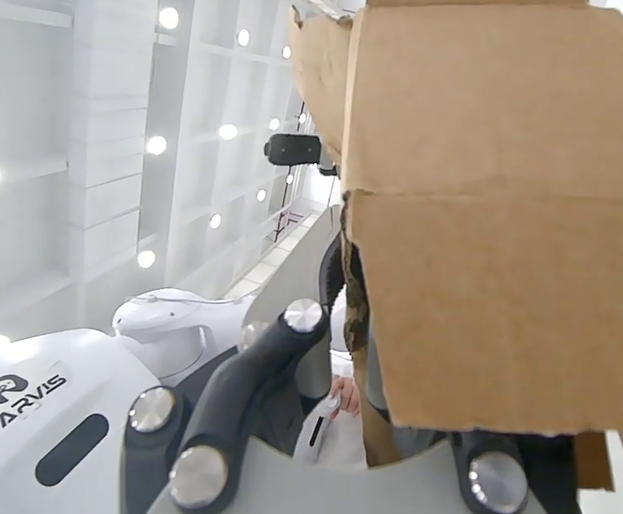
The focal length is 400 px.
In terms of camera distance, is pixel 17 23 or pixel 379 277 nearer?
pixel 379 277

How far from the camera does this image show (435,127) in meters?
0.069

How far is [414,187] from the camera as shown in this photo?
2.52 inches

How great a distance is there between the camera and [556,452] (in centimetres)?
6.3

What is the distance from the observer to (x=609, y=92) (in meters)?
0.066

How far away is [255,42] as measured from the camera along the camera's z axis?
5.096m

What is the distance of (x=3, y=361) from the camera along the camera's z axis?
0.401 m

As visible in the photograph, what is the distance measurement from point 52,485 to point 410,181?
1.316 feet

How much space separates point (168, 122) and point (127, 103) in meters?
0.483

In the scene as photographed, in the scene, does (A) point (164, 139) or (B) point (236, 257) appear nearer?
(A) point (164, 139)

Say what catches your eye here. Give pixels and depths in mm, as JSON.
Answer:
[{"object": "carton", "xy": [554, 246], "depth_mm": 57}]

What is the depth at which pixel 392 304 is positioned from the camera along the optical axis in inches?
2.46

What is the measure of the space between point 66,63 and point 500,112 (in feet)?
15.629

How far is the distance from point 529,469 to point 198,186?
5358 mm

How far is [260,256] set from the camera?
21.440 ft

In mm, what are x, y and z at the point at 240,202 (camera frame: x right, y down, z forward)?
(-1026, -824, 5945)

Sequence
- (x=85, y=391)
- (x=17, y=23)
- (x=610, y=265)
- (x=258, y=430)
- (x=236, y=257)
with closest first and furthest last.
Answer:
(x=610, y=265) → (x=258, y=430) → (x=85, y=391) → (x=17, y=23) → (x=236, y=257)

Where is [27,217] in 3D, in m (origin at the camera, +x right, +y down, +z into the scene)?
(-2.630, -0.380, 3.952)
